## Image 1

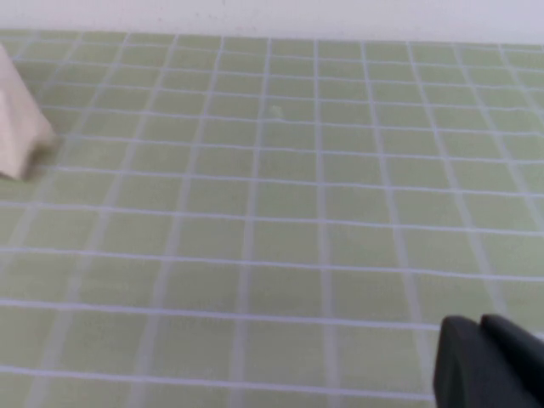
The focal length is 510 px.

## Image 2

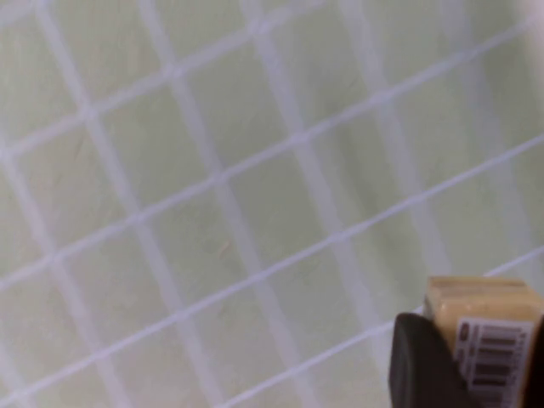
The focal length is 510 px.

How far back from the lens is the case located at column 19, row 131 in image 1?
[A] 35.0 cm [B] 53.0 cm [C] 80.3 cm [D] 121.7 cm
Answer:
A
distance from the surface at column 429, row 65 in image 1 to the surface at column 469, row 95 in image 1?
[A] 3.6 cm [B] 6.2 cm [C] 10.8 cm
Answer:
B
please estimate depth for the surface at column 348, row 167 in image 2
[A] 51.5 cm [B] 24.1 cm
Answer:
B
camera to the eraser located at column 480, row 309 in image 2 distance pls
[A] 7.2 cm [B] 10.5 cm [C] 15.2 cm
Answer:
B
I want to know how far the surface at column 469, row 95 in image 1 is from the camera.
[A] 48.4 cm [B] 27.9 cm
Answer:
A
